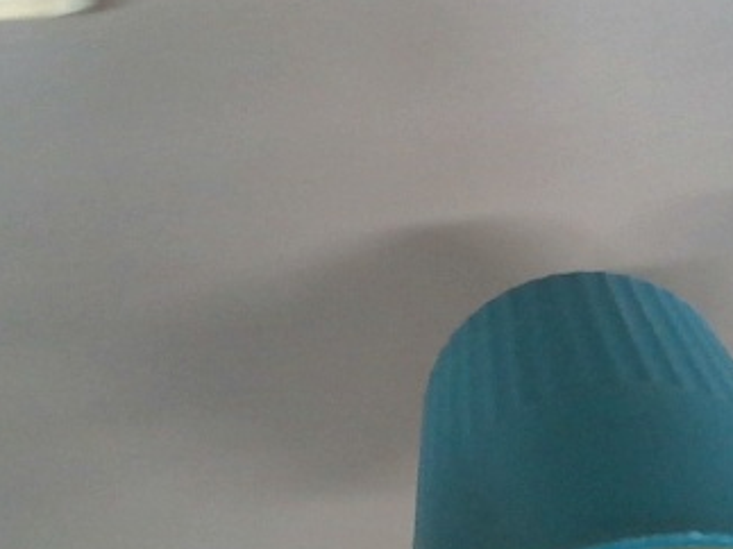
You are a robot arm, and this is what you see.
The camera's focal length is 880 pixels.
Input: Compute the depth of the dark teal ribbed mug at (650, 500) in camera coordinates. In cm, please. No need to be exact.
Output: 12 cm.
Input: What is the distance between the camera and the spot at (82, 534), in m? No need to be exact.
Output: 0.35 m.
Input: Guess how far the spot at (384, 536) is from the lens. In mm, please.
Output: 334 mm.
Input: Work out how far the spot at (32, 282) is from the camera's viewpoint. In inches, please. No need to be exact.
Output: 12 in.
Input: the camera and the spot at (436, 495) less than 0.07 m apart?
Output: No.
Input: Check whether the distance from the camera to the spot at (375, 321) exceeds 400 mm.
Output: No.
